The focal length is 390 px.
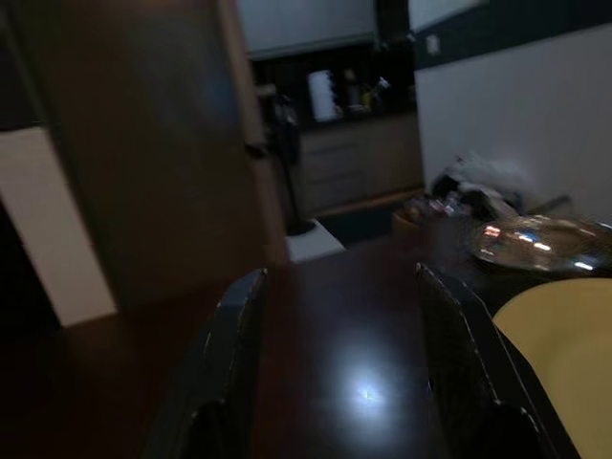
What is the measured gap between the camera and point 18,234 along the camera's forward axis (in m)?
0.932

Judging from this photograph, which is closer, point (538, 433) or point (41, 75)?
point (538, 433)

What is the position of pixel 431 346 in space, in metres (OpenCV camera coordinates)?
(0.030, 0.030, 0.096)

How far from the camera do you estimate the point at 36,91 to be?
0.867 meters

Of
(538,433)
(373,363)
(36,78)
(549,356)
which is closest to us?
(538,433)

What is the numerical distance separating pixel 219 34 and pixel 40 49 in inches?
15.98

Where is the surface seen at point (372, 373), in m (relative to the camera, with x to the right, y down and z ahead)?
(0.061, 0.148, 0.385)

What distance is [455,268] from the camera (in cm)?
55.8

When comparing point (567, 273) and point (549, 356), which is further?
point (567, 273)

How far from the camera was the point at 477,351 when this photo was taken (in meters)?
0.073

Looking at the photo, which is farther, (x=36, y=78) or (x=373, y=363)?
(x=36, y=78)

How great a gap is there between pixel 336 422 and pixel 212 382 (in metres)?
0.305

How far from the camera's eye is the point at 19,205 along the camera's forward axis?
3.018 feet

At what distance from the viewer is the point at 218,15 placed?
93.6 centimetres

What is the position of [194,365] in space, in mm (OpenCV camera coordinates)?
(-22, 26, 72)

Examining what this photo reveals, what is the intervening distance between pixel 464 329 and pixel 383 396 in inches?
12.02

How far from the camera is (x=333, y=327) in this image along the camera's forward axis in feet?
1.578

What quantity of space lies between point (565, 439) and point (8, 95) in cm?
111.8

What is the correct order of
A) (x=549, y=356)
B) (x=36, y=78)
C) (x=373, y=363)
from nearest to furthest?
(x=549, y=356) → (x=373, y=363) → (x=36, y=78)

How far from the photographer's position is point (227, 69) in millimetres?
1008

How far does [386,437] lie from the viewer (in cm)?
30.6

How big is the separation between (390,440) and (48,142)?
993 millimetres
